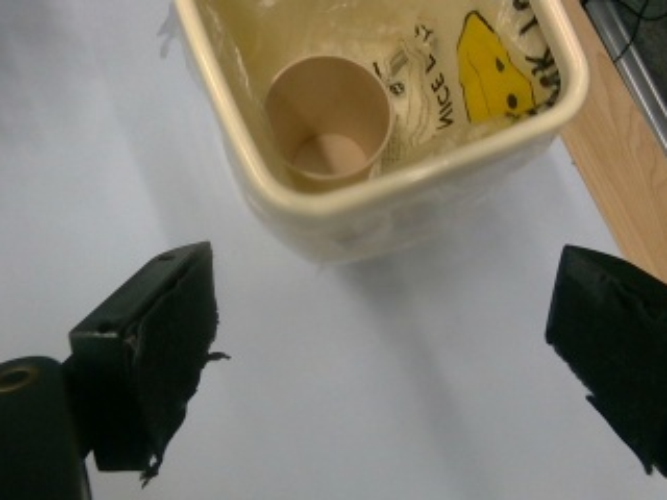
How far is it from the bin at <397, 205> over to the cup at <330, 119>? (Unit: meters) approx. 0.132 m
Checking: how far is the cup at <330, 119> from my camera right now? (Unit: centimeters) approx. 30.5 cm
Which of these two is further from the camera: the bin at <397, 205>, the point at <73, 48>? the point at <73, 48>
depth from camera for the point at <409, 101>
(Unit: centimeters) approx. 32.9 cm
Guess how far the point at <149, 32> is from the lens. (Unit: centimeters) approx. 33.5 cm
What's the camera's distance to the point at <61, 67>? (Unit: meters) approx. 0.325 m
